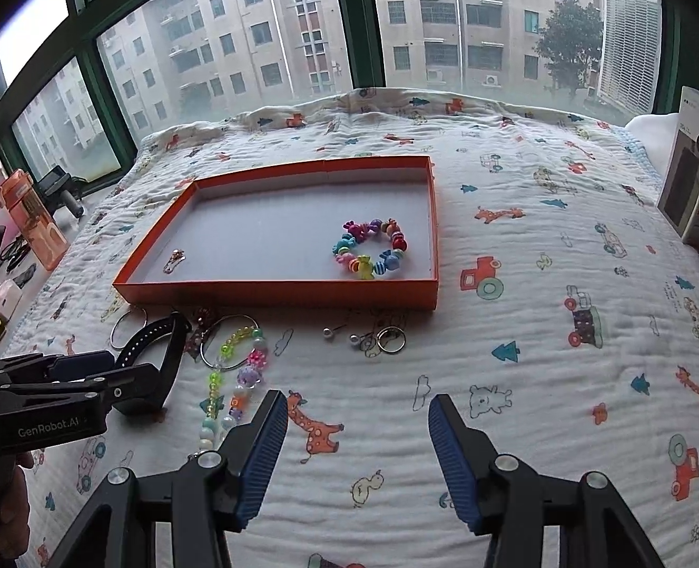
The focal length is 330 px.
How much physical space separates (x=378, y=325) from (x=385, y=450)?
0.283 feet

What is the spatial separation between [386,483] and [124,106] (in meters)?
0.890

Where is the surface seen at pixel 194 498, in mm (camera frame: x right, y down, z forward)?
(-36, 48, 56)

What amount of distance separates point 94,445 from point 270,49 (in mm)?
642

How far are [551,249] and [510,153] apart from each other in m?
0.191

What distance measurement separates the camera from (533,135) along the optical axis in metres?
0.400

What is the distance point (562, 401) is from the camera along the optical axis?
15.4cm

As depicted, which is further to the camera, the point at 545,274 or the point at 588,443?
the point at 545,274

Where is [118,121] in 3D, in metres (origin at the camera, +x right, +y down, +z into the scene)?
(-0.563, -0.413, 0.571)

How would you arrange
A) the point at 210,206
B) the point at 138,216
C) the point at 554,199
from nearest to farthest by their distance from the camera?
1. the point at 554,199
2. the point at 210,206
3. the point at 138,216

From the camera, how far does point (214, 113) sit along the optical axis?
580 mm

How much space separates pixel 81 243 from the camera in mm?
424

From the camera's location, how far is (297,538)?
0.127 metres

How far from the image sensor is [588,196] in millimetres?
293

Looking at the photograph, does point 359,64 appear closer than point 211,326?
No

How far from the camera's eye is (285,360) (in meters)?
0.209

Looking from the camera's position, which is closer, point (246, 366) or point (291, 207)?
point (246, 366)

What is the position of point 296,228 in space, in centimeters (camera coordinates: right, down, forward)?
(-5.1, -5.4, 30.9)

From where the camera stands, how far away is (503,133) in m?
0.407

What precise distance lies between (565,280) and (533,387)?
104 mm

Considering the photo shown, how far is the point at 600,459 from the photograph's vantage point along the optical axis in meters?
0.122

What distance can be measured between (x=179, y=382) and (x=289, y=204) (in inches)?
8.59

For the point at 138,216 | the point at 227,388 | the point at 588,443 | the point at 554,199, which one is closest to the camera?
the point at 588,443
